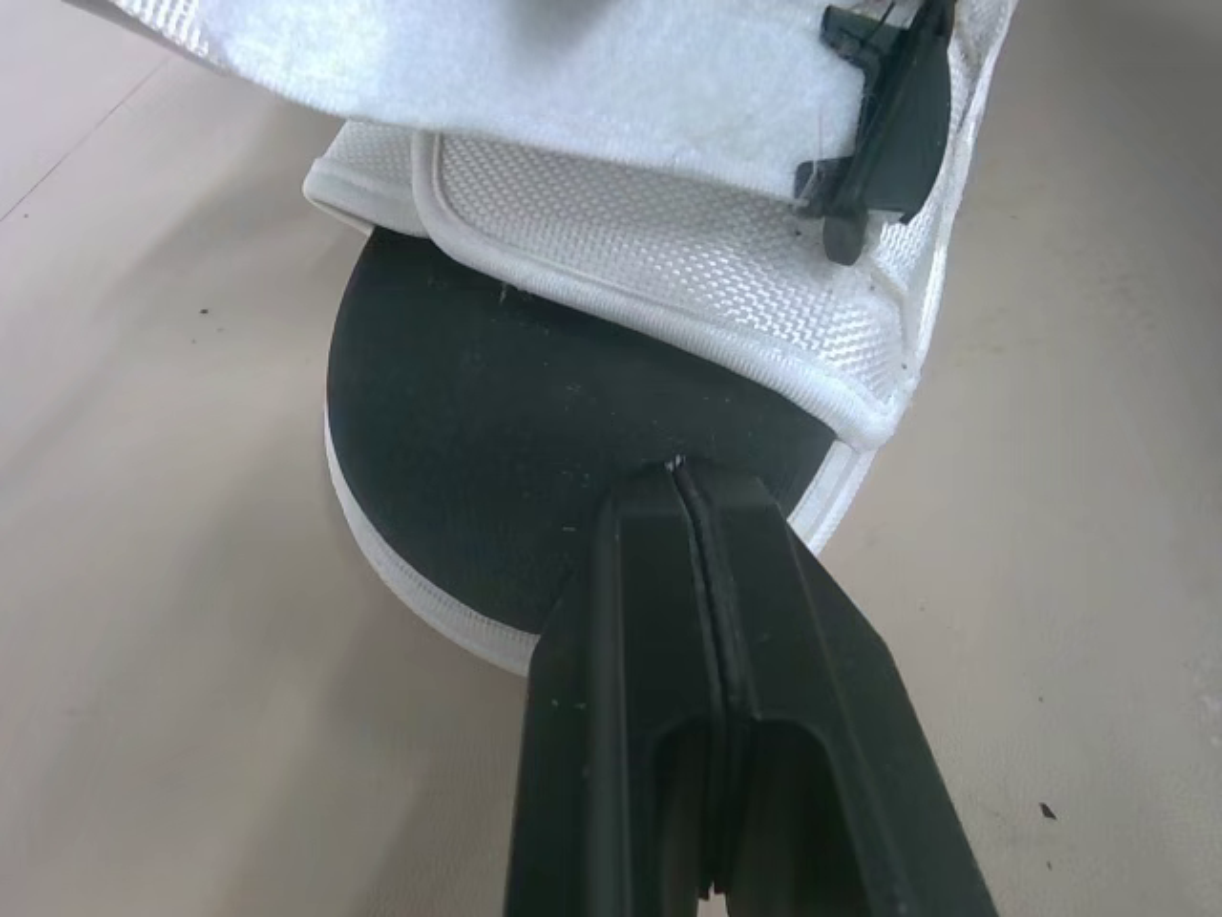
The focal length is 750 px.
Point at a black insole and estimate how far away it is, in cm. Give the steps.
Pixel: (489, 409)
Opposite edges: (482, 614), (607, 323)
Size in the image = √((607 − 482)² + (614 − 323)²) = 317 px
Physical size ≈ 4.2 cm
Depth = focal length × physical size / size in the image = 750 × 4.2 / 317 = 9.9 cm
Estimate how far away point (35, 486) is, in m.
0.145
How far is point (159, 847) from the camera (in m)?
0.101
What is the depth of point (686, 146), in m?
0.076
